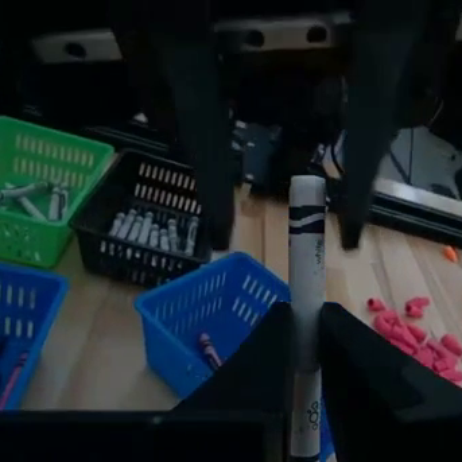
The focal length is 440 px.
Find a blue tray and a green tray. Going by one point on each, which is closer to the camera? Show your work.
Blue tray: pixel (214, 302), depth ≈ 36.3 cm
Green tray: pixel (14, 152), depth ≈ 43.5 cm
Comparison: 36.3 < 43.5
Closer to the camera: blue tray
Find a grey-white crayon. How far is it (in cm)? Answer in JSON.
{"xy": [307, 186], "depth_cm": 10.9}
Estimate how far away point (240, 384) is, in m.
0.07
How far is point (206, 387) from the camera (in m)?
0.07
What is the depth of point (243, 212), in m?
0.53
